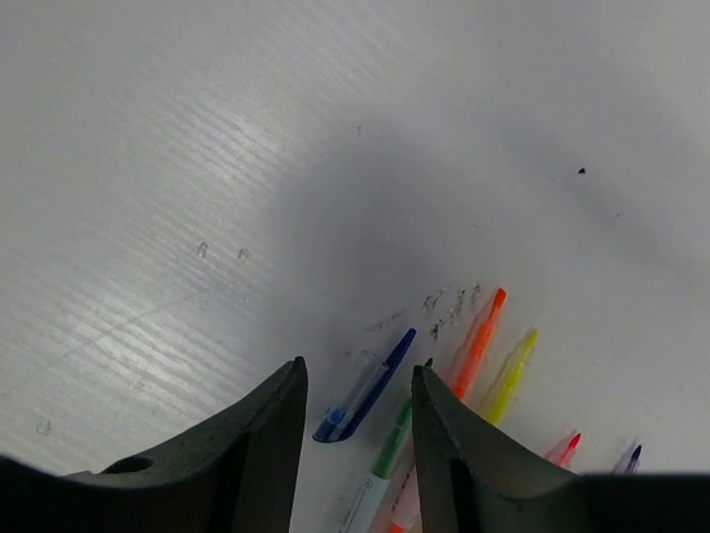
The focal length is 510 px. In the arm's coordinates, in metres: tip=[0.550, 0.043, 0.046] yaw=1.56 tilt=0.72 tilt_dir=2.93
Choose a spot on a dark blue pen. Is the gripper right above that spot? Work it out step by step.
Dark blue pen: pixel (399, 350)
Spot straight below the gripper: (348, 351)
Error right in the image ≈ 0.017 m
Error up in the image ≈ 0.000 m
Image right, in the arm's axes = (cos(yaw), sin(yaw)) = (cos(1.56), sin(1.56)) = (0.011, 1.000)
Image up, in the arm's axes = (-sin(yaw), cos(yaw)) = (-1.000, 0.011)
Move = error right * image right + error up * image up = 0.017 * (0.011, 1.000) + 0.000 * (-1.000, 0.011) = (0.000, 0.017) m
Target = tip + move = (0.550, 0.043) + (0.000, 0.017) = (0.550, 0.060) m
Distance to move = sqrt(0.000^2 + 0.017^2) = 0.017 m
Lined up (within 0.02 m)? 0.017 < 0.02, so yes
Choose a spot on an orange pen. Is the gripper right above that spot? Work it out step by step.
Orange pen: pixel (408, 511)
Spot straight below the gripper: (348, 351)
Error right in the image ≈ 0.022 m
Error up in the image ≈ -0.062 m
Image right, in the arm's axes = (cos(yaw), sin(yaw)) = (cos(1.56), sin(1.56)) = (0.011, 1.000)
Image up, in the arm's axes = (-sin(yaw), cos(yaw)) = (-1.000, 0.011)
Move = error right * image right + error up * image up = 0.022 * (0.011, 1.000) + (-0.062) * (-1.000, 0.011) = (0.062, 0.021) m
Target = tip + move = (0.550, 0.043) + (0.062, 0.021) = (0.612, 0.064) m
Distance to move = sqrt(0.062^2 + 0.021^2) = 0.065 m
Lined up (within 0.02 m)? 0.065 >= 0.02, so no
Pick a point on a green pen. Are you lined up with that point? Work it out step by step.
Green pen: pixel (353, 532)
Spot straight below the gripper: (348, 351)
Error right in the image ≈ 0.001 m
Error up in the image ≈ -0.070 m
Image right, in the arm's axes = (cos(yaw), sin(yaw)) = (cos(1.56), sin(1.56)) = (0.011, 1.000)
Image up, in the arm's axes = (-sin(yaw), cos(yaw)) = (-1.000, 0.011)
Move = error right * image right + error up * image up = 0.001 * (0.011, 1.000) + (-0.070) * (-1.000, 0.011) = (0.070, 0.000) m
Target = tip + move = (0.550, 0.043) + (0.070, 0.000) = (0.620, 0.043) m
Distance to move = sqrt(0.070^2 + 0.000^2) = 0.070 m
Lined up (within 0.02 m)? 0.070 >= 0.02, so no
